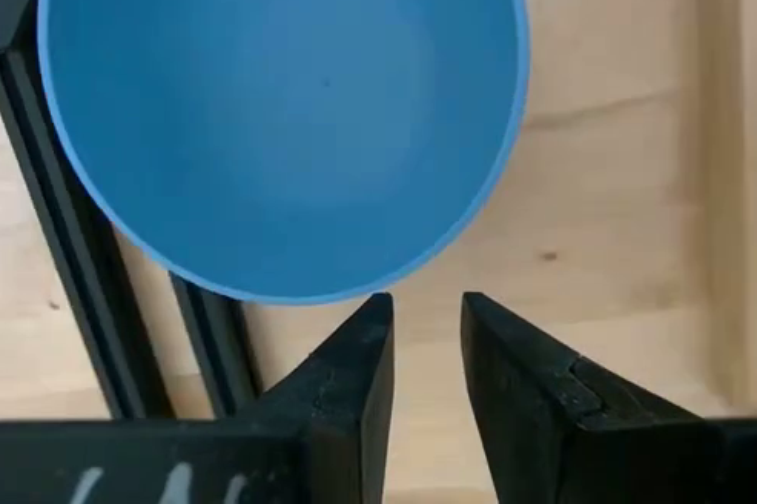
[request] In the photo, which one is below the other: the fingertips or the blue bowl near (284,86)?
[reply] the fingertips
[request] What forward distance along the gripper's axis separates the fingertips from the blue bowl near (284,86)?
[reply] 4.4 in
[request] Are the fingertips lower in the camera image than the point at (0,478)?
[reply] no
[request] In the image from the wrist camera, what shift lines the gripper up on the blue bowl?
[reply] 2.1 in left, 1.7 in up
